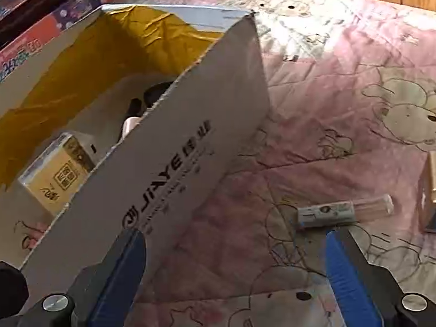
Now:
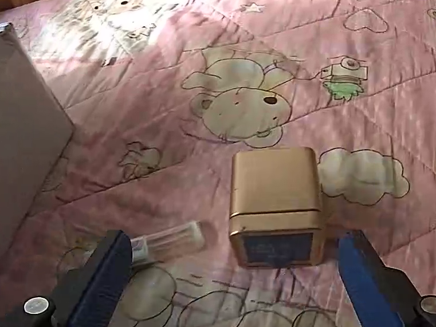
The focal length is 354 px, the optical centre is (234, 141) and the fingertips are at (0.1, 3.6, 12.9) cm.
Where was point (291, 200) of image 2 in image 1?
out of view
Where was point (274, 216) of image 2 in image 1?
out of view
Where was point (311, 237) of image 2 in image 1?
out of view
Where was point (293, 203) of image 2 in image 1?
out of view
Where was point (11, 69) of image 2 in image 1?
[249, 49]
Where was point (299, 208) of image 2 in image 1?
out of view
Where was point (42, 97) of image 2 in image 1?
[261, 78]
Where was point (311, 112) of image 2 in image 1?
out of view
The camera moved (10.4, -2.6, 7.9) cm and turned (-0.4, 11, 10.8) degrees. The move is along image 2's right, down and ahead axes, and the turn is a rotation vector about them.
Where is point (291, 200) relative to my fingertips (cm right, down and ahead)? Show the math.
Match in image 1: out of view, so can't triangulate
Depth ≈ 16.8 cm
Right of the camera = (x - centre x) * depth / focal length = (291 - 234) * 16.8 / 354 = 2.7 cm
Down from the camera = (y - centre y) * depth / focal length = (200 - 141) * 16.8 / 354 = 2.8 cm
From the fingertips = (right, down, depth) - fingertips = (2.7, 2.8, 16.8) - (0.1, 3.6, 12.9) = (2.6, -0.8, 3.9) cm
Between the fingers? no
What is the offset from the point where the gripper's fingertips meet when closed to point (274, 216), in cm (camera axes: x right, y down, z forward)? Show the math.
Match in image 1: out of view, so can't triangulate
Depth ≈ 16.4 cm
Right of the camera = (x - centre x) * depth / focal length = (274 - 234) * 16.4 / 354 = 1.9 cm
Down from the camera = (y - centre y) * depth / focal length = (216 - 141) * 16.4 / 354 = 3.5 cm
From the fingertips = (right, down, depth) - fingertips = (1.9, 3.5, 16.4) - (0.1, 3.6, 12.9) = (1.8, -0.1, 3.5) cm
Between the fingers? no
